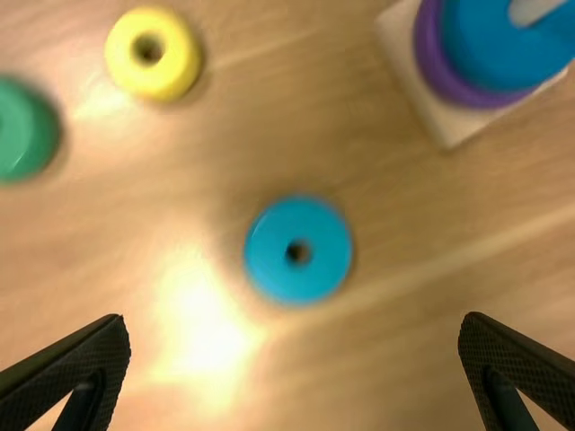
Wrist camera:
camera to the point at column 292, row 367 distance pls Around 22.4 centimetres
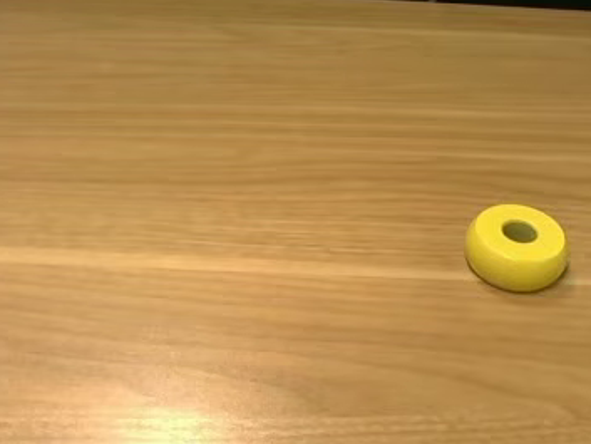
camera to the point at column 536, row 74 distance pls Around 47.7 centimetres
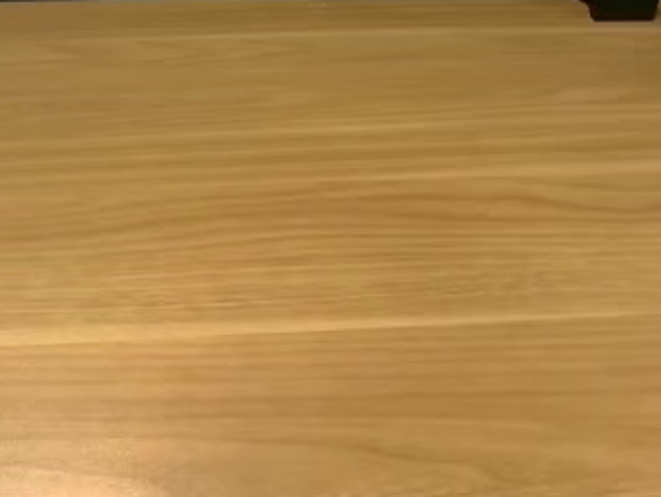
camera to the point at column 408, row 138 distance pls Around 43.7 centimetres
